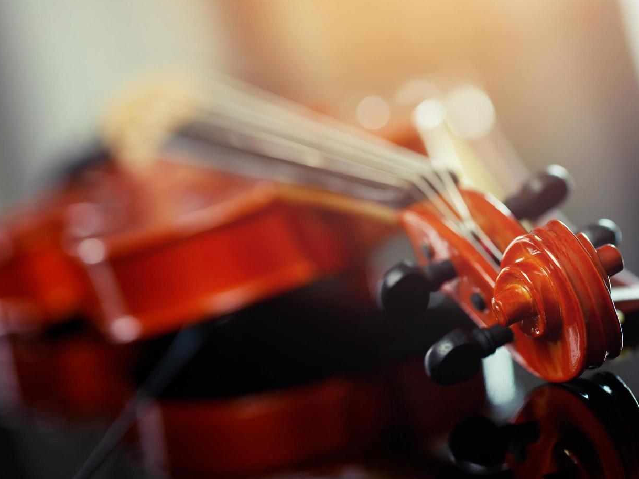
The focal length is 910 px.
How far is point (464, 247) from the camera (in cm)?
35.2
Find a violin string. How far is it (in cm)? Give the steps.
Location: (347, 151)
Edges: (213, 86), (499, 252)
Size in pixels = √((499 − 213)² + (252 − 86)²) = 331 px
Physical size ≈ 17.0 cm
Depth = focal length × physical size ÷ size in pixels = 910 × 17.0 ÷ 331 = 46.7 cm
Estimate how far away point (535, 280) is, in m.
0.30
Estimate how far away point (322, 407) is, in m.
0.38
